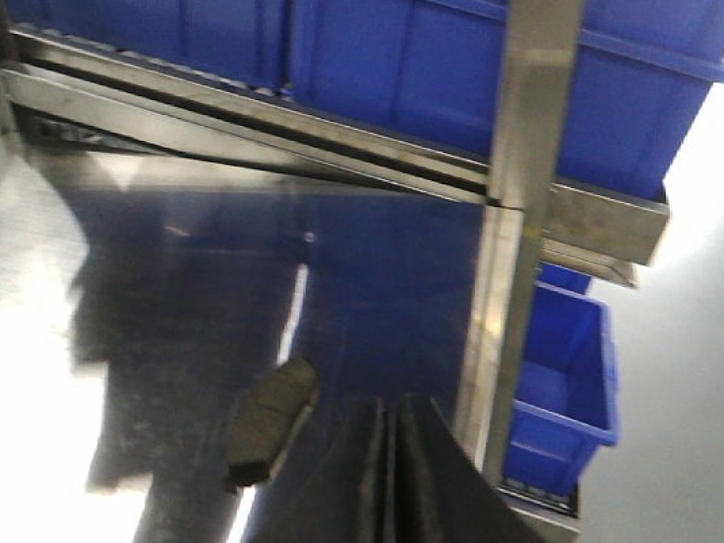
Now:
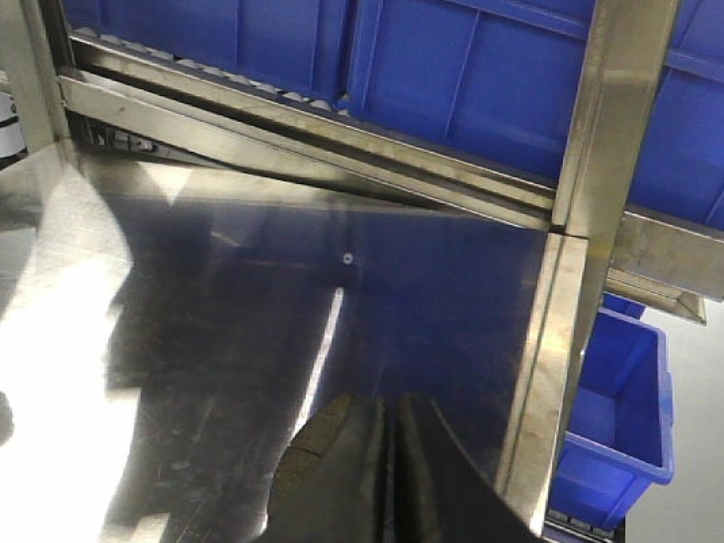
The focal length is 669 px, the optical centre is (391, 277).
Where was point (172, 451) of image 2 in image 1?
[138, 413]
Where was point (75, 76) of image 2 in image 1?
[18, 69]
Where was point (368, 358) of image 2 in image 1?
[320, 323]
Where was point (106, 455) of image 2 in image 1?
[74, 419]
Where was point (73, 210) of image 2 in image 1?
[24, 199]
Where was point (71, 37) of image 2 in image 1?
[12, 31]
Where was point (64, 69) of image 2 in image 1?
[7, 63]
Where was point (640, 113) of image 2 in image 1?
[562, 89]
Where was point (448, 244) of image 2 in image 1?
[392, 219]
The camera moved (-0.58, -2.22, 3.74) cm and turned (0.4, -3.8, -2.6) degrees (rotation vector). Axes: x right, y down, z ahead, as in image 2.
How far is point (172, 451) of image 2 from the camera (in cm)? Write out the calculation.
Match in image 1: (138, 413)
Lens distortion: small
With the camera's turn undone = (138, 413) rotated by (-0.4, 3.8, 2.6) degrees = (181, 404)
Parallax in y = 404 − 451 = -47 px
Pixels from centre = 404 − 277 = 127 px
Depth = (focal length × move down − pixels from centre × move ahead) ÷ parallax = (669 × (-2.22) − 127 × 3.74) ÷ (-47) = (-1485.18 − 474.98) ÷ (-47) = -1960.16 ÷ (-47) = 41.7 cm
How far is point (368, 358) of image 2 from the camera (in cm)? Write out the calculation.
Match in image 1: (320, 323)
Lens distortion: small
With the camera's turn undone = (320, 323) rotated by (-0.4, 3.8, 2.6) degrees = (362, 325)
Parallax in y = 325 − 358 = -33 px
Pixels from centre = 325 − 277 = 48 px
Depth = (focal length × move down − pixels from centre × move ahead) ÷ parallax = (669 × (-2.22) − 48 × 3.74) ÷ (-33) = (-1485.18 − 179.52) ÷ (-33) = -1664.7 ÷ (-33) = 50.4 cm
